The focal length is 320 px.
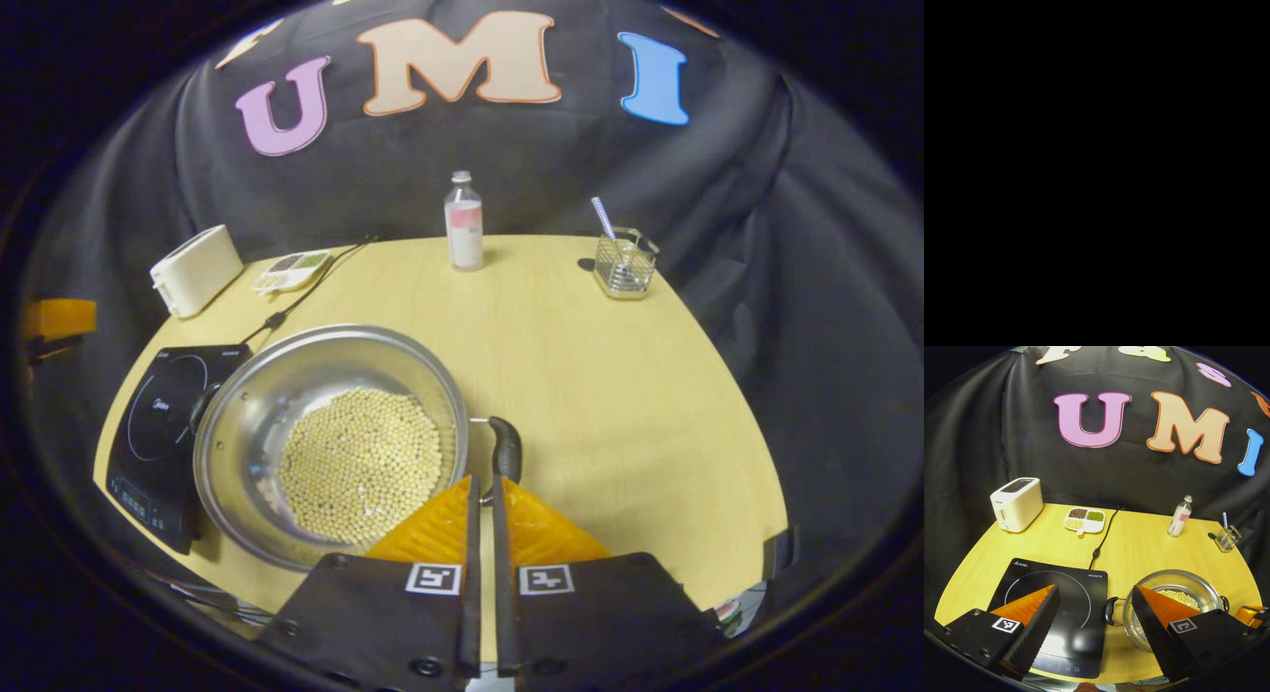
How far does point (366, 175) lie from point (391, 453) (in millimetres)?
626

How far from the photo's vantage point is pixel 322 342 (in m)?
0.305

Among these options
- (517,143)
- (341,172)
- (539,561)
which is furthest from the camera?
(341,172)

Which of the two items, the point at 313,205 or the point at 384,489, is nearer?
the point at 384,489

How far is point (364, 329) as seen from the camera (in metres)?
0.305

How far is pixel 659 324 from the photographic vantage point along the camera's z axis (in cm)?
39.8

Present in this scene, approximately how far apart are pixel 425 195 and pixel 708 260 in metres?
0.747

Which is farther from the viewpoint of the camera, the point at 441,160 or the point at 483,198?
the point at 483,198

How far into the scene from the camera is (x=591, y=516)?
8.55 inches

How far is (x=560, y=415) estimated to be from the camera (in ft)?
1.001

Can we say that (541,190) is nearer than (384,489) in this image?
No

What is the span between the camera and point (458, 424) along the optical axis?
0.760ft

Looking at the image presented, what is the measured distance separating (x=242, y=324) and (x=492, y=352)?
1.549 ft

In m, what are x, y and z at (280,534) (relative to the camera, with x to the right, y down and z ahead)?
(-0.170, 0.190, 0.193)

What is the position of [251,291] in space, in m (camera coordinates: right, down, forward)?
(-0.480, -0.141, 0.575)

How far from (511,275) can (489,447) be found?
14.08 inches

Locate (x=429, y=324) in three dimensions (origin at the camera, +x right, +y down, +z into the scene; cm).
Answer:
(-4.7, -3.3, 43.7)

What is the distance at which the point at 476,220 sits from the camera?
481 millimetres

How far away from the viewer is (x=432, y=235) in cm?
68.7

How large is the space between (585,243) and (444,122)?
0.429 m

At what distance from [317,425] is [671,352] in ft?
1.516

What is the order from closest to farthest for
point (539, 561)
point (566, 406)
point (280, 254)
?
point (539, 561), point (566, 406), point (280, 254)

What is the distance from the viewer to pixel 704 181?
43.7 centimetres
